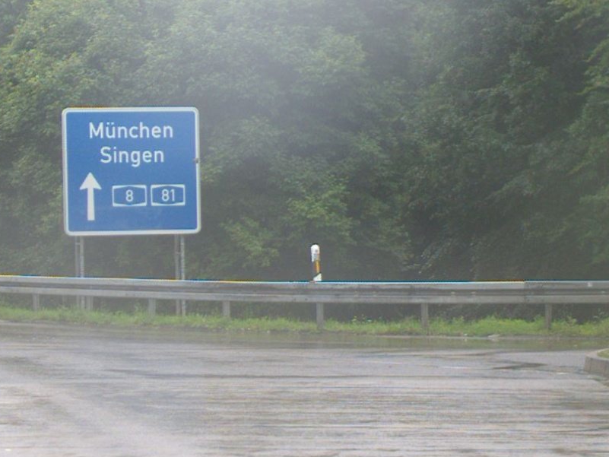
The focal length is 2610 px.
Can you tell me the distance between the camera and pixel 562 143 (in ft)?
191

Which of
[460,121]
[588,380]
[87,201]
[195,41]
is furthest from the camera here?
[460,121]

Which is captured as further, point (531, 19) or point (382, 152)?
point (531, 19)

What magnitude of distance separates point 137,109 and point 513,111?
18.9 m

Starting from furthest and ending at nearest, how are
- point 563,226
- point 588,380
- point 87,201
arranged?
point 563,226
point 87,201
point 588,380

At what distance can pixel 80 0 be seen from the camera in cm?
5418

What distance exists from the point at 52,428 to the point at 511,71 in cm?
4851

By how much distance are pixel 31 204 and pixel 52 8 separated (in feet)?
25.8

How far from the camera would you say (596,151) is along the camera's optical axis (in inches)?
2306

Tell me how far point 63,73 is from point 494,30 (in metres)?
16.7

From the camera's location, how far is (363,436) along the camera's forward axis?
1836 centimetres

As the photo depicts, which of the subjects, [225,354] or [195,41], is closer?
[225,354]

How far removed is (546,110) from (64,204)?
43.1ft

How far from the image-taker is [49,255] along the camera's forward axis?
175 ft

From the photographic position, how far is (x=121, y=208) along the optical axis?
154ft

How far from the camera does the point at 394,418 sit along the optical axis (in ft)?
65.5

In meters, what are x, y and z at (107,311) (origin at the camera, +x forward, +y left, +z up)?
(43.97, 3.33, -1.39)

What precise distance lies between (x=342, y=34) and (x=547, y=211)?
29.7 feet

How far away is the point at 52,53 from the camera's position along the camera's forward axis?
5326 cm

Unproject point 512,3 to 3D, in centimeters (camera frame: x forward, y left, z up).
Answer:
(6093, -481, 519)

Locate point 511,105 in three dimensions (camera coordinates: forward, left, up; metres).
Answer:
(65.10, -5.13, 3.04)

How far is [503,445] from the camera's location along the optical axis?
58.2 feet

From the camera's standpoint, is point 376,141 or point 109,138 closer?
point 109,138
